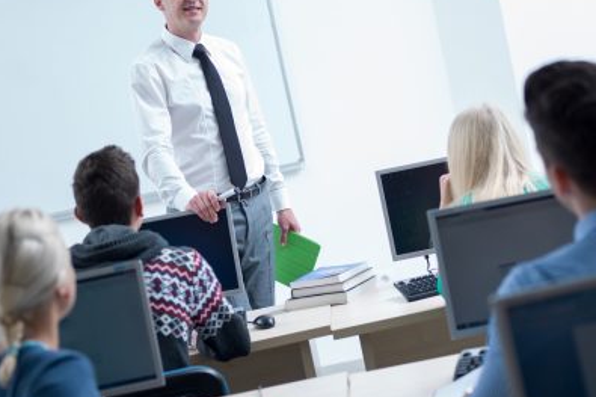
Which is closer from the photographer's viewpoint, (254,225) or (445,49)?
(254,225)

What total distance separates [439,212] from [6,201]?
3465 mm

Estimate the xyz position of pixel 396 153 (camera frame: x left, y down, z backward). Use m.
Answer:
(-0.51, -0.24, -5.66)

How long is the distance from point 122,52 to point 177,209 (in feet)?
5.58

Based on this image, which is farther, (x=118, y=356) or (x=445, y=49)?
(x=445, y=49)

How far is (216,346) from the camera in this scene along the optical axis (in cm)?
319

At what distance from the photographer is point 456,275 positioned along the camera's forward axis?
8.56ft

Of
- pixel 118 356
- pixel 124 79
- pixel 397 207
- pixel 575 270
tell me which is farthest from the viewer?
pixel 124 79

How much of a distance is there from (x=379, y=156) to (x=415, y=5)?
81 centimetres

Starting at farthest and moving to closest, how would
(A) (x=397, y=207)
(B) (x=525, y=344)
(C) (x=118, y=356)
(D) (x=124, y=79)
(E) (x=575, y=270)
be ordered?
(D) (x=124, y=79)
(A) (x=397, y=207)
(C) (x=118, y=356)
(E) (x=575, y=270)
(B) (x=525, y=344)

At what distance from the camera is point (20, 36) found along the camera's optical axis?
5.46 meters

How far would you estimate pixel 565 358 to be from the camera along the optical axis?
136 cm

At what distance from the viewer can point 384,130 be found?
5.65 metres

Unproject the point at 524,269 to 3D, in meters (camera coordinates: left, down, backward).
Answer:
(-0.37, 0.12, -1.77)

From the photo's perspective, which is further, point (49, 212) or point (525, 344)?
point (49, 212)

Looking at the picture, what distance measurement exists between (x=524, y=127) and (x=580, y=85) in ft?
10.5

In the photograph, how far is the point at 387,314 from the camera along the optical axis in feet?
11.0

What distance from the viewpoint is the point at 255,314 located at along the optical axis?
12.7ft

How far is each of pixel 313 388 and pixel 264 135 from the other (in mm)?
1990

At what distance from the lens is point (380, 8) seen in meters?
5.61

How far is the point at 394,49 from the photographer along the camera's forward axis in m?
5.63

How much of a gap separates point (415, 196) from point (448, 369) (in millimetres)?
1217

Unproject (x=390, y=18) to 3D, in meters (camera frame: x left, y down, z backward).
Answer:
(-0.48, -0.94, -5.62)
